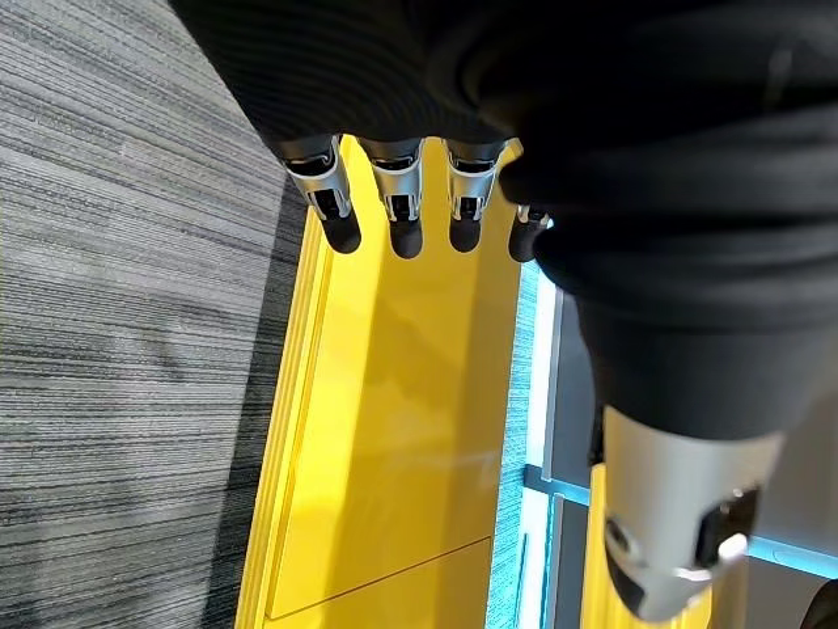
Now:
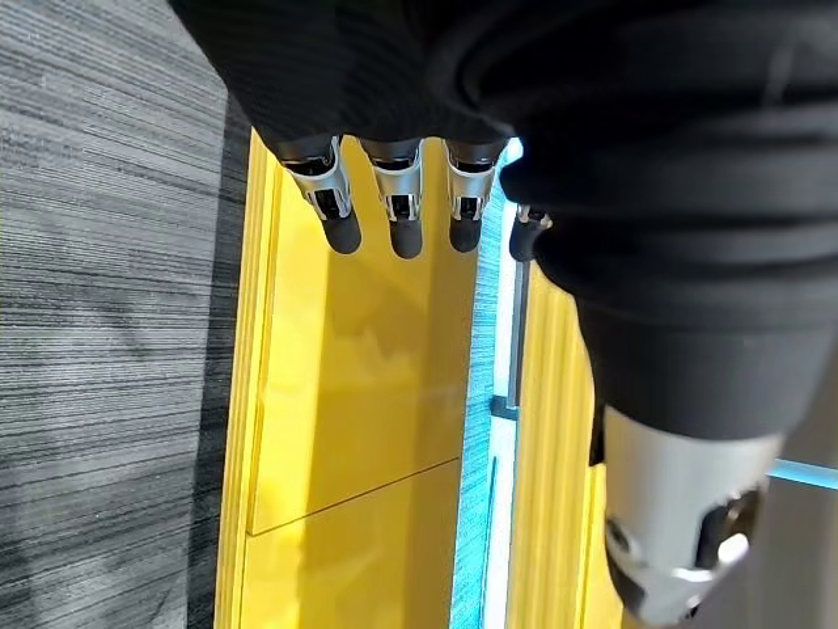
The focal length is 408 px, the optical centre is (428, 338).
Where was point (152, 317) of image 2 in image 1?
[195, 372]
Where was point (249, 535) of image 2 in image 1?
[268, 618]
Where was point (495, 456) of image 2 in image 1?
[526, 533]
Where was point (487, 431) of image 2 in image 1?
[519, 504]
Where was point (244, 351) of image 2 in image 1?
[282, 415]
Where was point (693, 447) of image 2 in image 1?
on the gripper
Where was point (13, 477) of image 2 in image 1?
[39, 532]
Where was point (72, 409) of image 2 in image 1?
[106, 463]
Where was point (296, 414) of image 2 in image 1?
[328, 483]
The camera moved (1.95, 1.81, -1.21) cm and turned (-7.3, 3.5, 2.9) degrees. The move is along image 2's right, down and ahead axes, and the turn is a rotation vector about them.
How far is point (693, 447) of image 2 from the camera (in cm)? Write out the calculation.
Same point in image 1: it moves with the camera, so can't triangulate
Estimated depth ≈ 6.1 cm
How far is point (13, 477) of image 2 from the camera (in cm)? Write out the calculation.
Same point in image 1: (39, 532)
Lens distortion: small
With the camera's turn undone = (39, 532) rotated by (7.3, -3.5, -2.9) degrees = (22, 501)
Shift in y = 501 − 477 = 24 px
Pixels from centre = 501 − 338 = 163 px
Depth = (focal length × move down − pixels from centre × move ahead) / shift = (408 × 1.81 − 163 × (-1.21)) / 24 = (738.48 − (-197.23)) / 24 = 935.71 / 24 = 39.0 cm
